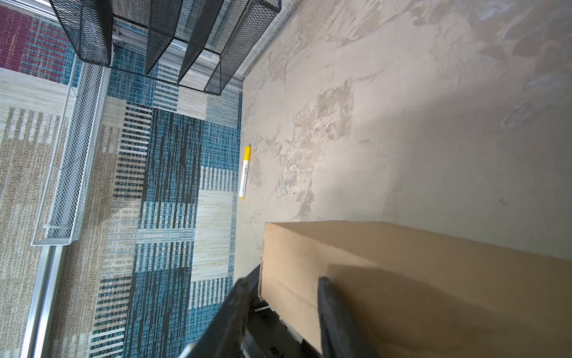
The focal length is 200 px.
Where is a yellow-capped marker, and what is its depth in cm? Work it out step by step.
Pixel: (247, 149)
Opposite edges: (241, 198), (248, 146)
Size in pixels = sqrt((248 - 241)**2 + (198 - 146)**2) = 52 px
True size ~ 14.1 cm
Distance from the camera = focal length * true size / size in pixels = 200 * 14.1 / 52 = 54.2 cm
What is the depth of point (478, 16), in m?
0.178
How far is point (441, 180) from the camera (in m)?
0.189
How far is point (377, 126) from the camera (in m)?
0.251
